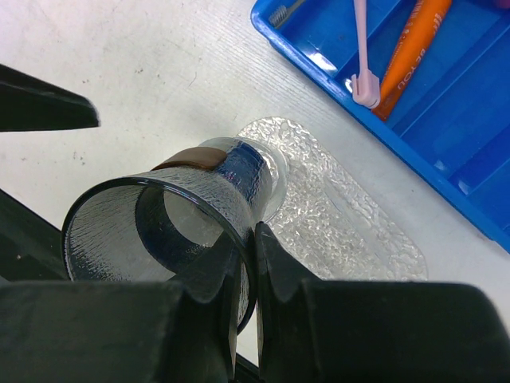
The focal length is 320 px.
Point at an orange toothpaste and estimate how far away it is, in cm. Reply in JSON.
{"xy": [429, 12], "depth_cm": 28.3}
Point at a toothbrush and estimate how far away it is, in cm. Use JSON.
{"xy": [365, 84], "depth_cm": 25.2}
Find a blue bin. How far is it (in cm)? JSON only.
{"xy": [447, 128], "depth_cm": 32.7}
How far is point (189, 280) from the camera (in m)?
0.079
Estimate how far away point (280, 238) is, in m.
0.395
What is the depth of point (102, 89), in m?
0.405
